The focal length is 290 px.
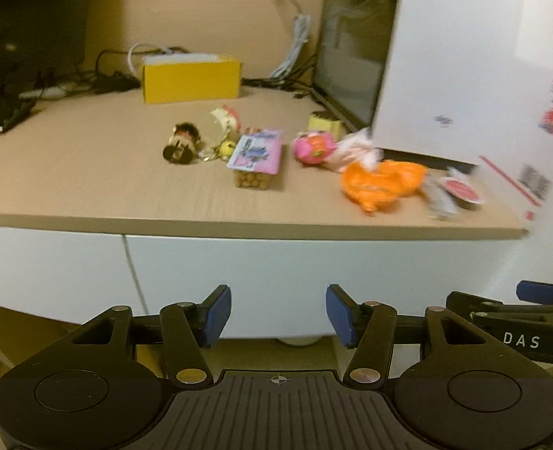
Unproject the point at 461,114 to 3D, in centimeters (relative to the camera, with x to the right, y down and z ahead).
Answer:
(25.8, -15.2, 32.9)

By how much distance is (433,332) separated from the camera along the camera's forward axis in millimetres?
74

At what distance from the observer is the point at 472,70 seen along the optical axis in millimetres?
288

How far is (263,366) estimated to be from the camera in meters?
0.902

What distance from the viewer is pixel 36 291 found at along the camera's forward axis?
0.848 feet

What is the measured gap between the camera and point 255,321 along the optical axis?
1.027 ft

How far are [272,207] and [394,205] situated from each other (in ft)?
0.410

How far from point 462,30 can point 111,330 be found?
437 millimetres

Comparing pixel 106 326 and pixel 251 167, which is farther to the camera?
pixel 251 167

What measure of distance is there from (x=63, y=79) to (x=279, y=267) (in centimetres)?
75.9

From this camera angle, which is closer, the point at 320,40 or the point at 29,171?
the point at 29,171

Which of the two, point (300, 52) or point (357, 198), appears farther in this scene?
point (300, 52)

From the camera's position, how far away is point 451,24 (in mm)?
250

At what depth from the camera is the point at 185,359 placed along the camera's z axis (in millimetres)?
68

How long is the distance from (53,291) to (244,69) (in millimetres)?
626

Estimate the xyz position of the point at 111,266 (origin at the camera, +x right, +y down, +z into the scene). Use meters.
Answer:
(-0.155, 0.039, 0.244)

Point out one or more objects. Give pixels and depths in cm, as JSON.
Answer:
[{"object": "pink lid", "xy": [255, 159], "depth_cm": 27.1}, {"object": "yellow box", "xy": [192, 76], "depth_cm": 47.9}]

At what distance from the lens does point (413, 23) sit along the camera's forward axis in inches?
9.98
